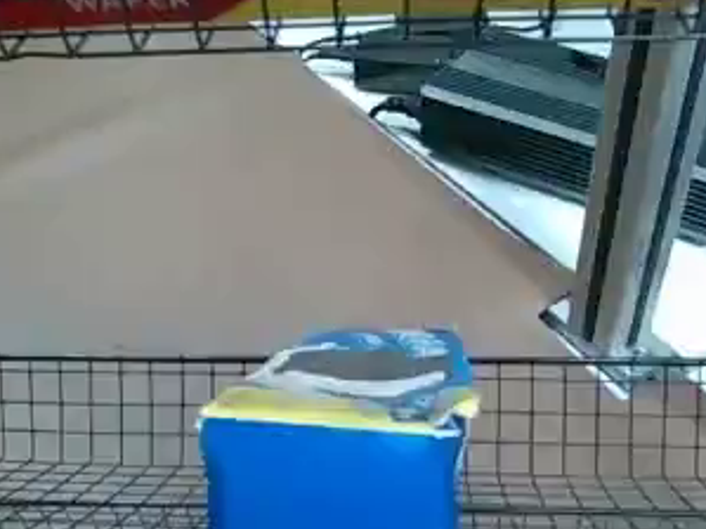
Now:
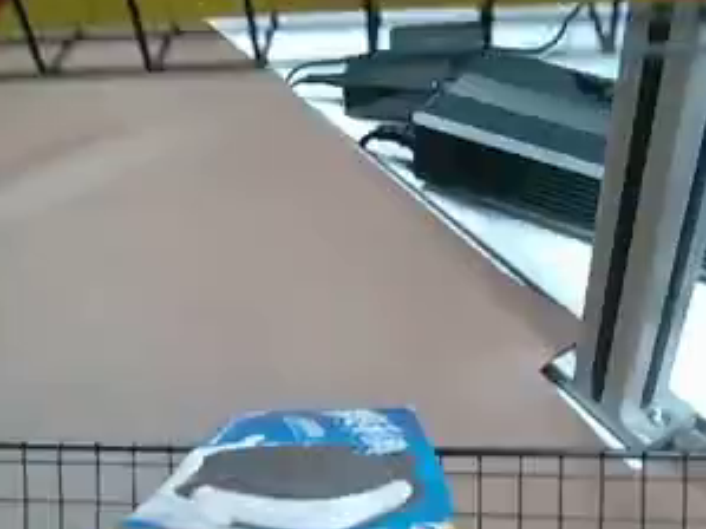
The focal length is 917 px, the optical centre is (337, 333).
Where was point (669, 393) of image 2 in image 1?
[652, 335]
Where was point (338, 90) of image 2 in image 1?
[349, 65]
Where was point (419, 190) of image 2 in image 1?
[425, 157]
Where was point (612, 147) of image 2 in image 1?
[604, 117]
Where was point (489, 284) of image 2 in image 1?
[491, 241]
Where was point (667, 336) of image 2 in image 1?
[649, 285]
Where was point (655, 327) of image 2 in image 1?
[639, 276]
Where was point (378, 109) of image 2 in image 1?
[386, 83]
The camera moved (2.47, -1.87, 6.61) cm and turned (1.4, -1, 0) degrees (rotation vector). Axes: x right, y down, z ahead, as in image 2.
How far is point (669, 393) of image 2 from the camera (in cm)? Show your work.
In image 1: (652, 335)
Lens distortion: small
With the camera's turn undone = (652, 335) rotated by (-1.4, 1, 0) degrees = (670, 357)
Shift in y = 357 - 393 = -36 px
Pixels from centre = 357 - 333 = 24 px
Depth = (focal length · move down - pixels from centre · move ahead) / shift = (917 · (-1.87) - 24 · 6.61) / (-36) = (-1714.79 - 158.64) / (-36) = -1873.43 / (-36) = 52.0 cm
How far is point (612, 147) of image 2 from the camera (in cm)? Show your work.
In image 1: (604, 117)
Lens distortion: small
With the camera's turn undone = (604, 117) rotated by (-1.4, 1, 0) degrees = (620, 139)
Shift in x = 620 - 612 = 8 px, too small to triangulate
Estimated depth ≈ 41.5 cm
